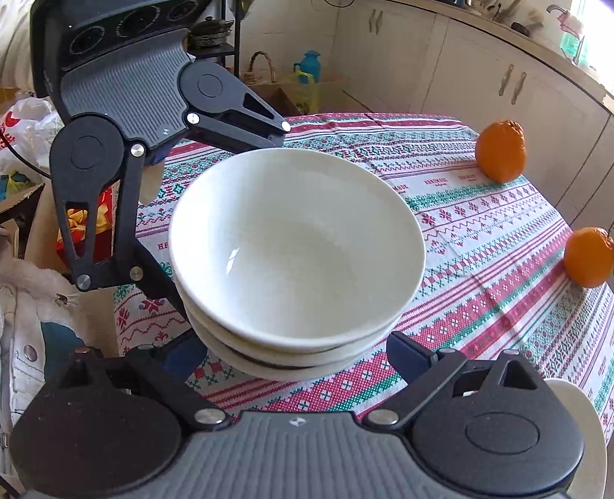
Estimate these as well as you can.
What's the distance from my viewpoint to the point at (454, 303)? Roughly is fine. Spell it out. Twenty-two centimetres.
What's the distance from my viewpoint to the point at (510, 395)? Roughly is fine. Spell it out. Five centimetres.
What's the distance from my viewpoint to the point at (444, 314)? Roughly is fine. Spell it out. Twenty-one centimetres.
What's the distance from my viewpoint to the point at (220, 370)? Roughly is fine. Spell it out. Sixteen centimetres.
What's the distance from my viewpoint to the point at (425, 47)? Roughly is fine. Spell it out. One hundred one centimetres.
